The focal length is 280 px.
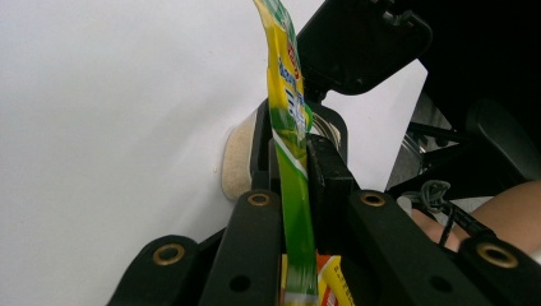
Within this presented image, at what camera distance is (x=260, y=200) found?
77 mm

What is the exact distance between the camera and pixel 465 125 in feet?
1.214

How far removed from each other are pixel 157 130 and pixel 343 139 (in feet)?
0.500

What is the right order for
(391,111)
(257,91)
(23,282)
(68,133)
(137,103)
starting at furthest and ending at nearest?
(391,111) > (257,91) > (137,103) > (68,133) > (23,282)

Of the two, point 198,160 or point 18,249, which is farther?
point 198,160

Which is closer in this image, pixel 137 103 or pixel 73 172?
pixel 73 172

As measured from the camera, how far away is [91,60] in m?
0.219

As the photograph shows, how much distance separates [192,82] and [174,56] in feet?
0.092

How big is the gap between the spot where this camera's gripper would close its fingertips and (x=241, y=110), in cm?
17.2

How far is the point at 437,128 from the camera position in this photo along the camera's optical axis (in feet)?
4.451

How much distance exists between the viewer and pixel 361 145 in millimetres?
340

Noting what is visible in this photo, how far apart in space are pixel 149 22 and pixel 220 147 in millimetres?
130

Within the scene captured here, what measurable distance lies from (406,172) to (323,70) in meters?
1.382

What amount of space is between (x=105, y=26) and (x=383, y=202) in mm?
260

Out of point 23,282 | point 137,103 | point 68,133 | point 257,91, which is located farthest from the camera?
point 257,91

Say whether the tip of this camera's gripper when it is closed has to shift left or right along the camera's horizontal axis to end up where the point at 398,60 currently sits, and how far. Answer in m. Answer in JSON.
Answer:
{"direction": "right", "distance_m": 0.074}

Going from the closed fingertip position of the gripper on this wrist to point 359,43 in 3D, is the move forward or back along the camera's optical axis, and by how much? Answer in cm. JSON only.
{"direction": "forward", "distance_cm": 6.1}

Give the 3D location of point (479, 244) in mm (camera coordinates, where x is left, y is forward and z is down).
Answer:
(-46, 61, 20)

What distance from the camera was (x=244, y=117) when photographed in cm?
27.2

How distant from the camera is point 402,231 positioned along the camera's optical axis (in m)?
0.062

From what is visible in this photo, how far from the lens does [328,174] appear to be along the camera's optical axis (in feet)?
0.266

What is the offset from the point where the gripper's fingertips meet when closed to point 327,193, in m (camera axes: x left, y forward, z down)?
(-0.006, -0.032, 0.010)

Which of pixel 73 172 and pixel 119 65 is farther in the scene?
pixel 119 65

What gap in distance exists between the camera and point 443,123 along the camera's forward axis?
1588mm

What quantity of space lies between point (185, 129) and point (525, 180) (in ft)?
1.430

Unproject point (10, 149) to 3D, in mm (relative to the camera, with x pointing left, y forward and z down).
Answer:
(173, 183, -2)

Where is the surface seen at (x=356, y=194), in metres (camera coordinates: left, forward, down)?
(-0.024, 0.077, 0.012)
